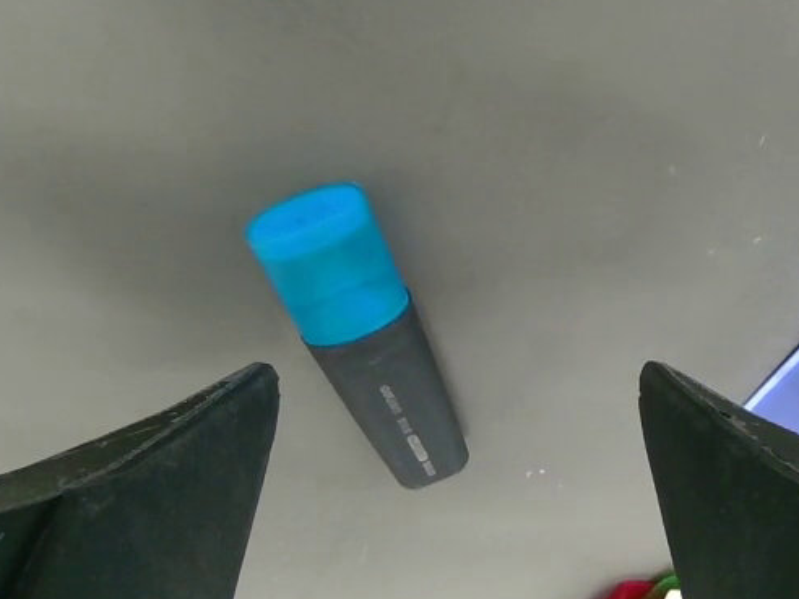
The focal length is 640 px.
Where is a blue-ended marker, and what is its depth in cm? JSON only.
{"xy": [319, 244], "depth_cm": 13.1}
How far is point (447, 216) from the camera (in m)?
0.155
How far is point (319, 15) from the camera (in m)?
0.119
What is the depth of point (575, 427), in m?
0.223
